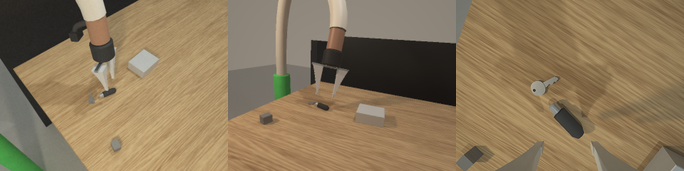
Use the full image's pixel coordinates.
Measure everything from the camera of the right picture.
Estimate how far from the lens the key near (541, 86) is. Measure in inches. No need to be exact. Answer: about 8in
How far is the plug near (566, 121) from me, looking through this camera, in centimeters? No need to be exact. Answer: about 18cm
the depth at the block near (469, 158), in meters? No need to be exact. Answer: about 0.22m
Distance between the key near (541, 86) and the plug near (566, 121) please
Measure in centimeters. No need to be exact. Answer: about 6cm
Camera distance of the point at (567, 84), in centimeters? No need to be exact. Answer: about 19cm
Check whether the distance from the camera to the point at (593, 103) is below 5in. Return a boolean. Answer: false
